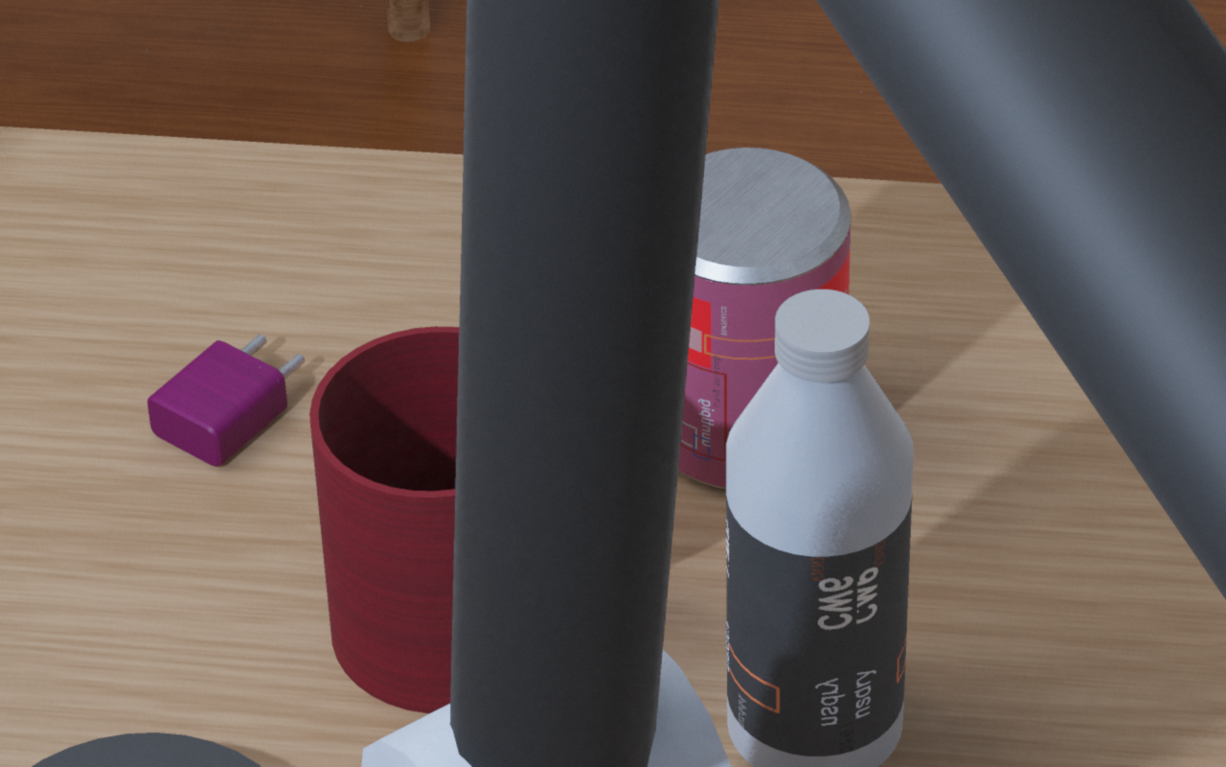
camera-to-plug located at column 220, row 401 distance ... 151cm.
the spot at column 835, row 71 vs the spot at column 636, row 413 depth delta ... 160cm.
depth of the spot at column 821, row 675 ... 136cm.
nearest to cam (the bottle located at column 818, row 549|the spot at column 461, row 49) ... The bottle located at column 818, row 549.
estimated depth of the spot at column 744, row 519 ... 133cm.
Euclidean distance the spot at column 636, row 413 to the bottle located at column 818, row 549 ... 26cm.
